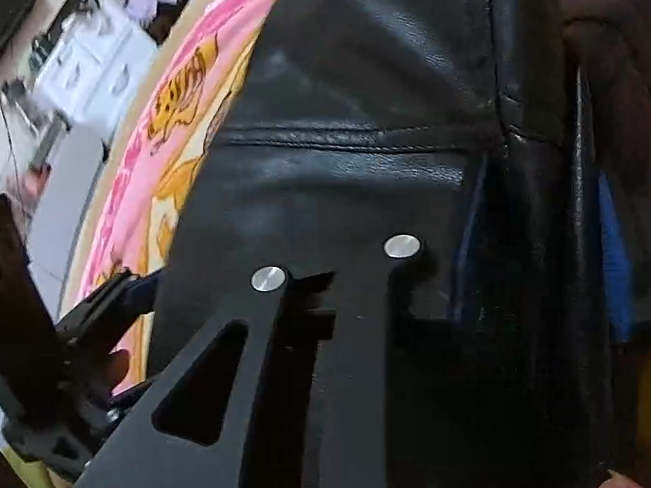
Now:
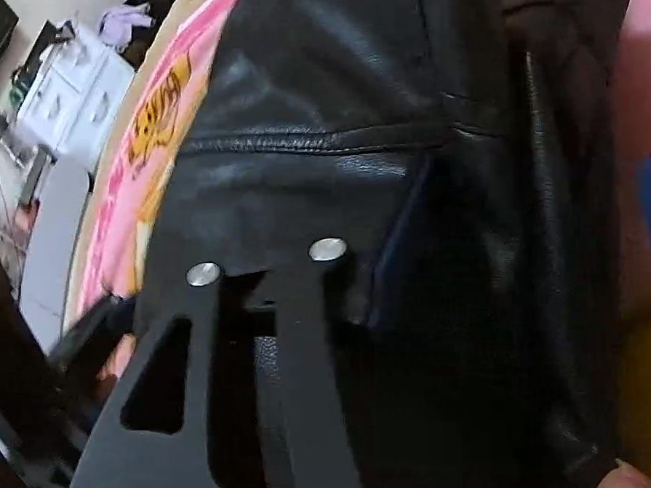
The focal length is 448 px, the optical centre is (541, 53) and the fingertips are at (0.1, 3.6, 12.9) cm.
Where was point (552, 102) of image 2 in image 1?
[594, 116]
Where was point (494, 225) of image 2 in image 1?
[537, 228]
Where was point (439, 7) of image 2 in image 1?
[507, 15]
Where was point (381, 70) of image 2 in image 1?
[442, 71]
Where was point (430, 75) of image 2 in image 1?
[491, 79]
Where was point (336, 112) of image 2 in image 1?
[385, 109]
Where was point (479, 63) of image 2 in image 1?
[537, 71]
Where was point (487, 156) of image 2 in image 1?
[533, 162]
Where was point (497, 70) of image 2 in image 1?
[554, 79]
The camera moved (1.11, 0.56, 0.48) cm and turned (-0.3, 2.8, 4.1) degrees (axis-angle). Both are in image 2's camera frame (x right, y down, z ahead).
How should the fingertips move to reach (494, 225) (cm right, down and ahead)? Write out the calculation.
Same point in image 1: (537, 228)
Lens distortion: too large to triangulate
Estimated depth ≈ 11.3 cm
Right of the camera ≈ -1.2 cm
Down from the camera ≈ 4.6 cm
From the fingertips = (right, down, depth) - fingertips = (-1.2, 4.6, 11.3) - (0.1, 3.6, 12.9) = (-1.3, 1.0, -1.6) cm
Between the fingers? yes
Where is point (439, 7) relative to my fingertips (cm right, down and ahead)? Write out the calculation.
Same point in image 1: (507, 15)
Lens distortion: small
Without the rotation = (507, 15) rotated by (0.3, -2.8, -4.1) degrees = (482, 16)
Parallax in x = 482 - 439 = 43 px
Pixels from centre = 482 - 541 = -59 px
Depth = (focal length × move right - pixels from centre × move ahead) / parallax = (448 × 1.11 - (-59) × 0.48) / 43 = (497.28 - (-28.32)) / 43 = 525.6 / 43 = 12.2 cm
Right of the camera = (x - centre x) × depth / focal length = (439 - 541) × 12.2 / 448 = -2.8 cm
Down from the camera = (y - centre y) × depth / focal length = (7 - 53) × 12.2 / 448 = -1.3 cm
From the fingertips = (right, down, depth) - fingertips = (-2.8, -1.3, 12.2) - (0.1, 3.6, 12.9) = (-2.9, -4.9, -0.7) cm
Between the fingers? no
